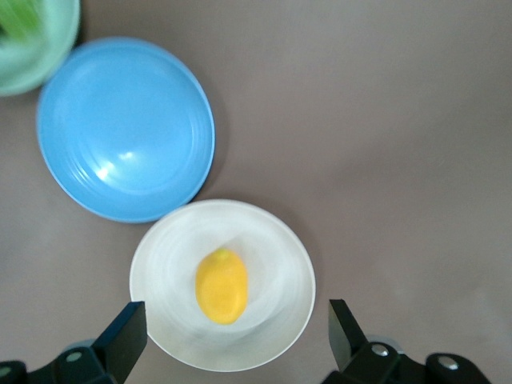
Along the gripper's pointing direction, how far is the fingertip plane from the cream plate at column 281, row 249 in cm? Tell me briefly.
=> Estimated 19.7 cm.
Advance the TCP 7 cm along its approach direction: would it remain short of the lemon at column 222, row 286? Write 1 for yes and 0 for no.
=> 1
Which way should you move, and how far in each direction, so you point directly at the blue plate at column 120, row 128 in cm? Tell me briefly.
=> Just 14.5 cm left and 11.1 cm up.
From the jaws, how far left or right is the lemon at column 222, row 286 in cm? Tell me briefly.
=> About 2.6 cm left.
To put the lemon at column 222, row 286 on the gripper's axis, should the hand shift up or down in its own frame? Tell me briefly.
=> Go down.
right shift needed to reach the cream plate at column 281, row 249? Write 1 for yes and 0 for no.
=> 1
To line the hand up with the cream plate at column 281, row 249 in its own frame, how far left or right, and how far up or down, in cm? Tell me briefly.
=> It's 4.0 cm right and 2.9 cm down.
